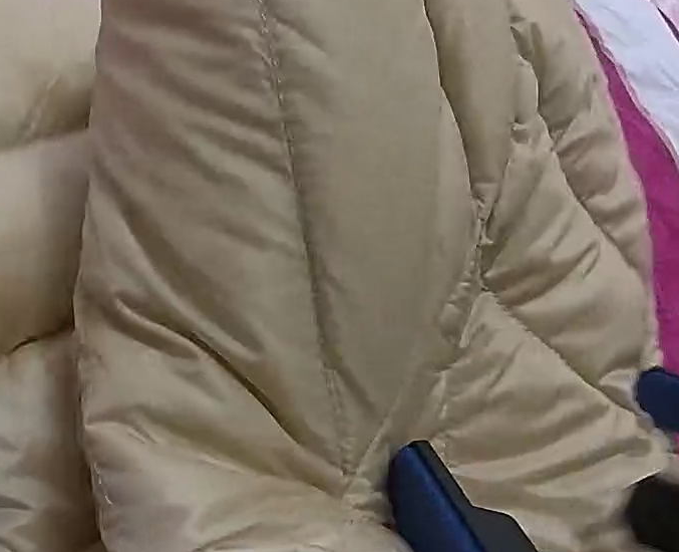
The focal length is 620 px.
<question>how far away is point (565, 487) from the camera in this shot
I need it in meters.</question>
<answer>0.135 m.</answer>
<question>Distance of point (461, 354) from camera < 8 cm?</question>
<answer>no</answer>
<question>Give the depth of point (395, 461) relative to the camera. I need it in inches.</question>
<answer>I'd estimate 4.5 in.</answer>
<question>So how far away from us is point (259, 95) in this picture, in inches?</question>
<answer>4.1 in from the camera.</answer>
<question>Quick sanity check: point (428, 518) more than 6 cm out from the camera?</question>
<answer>yes</answer>
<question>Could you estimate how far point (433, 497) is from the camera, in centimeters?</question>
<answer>That's 10.0 cm.</answer>
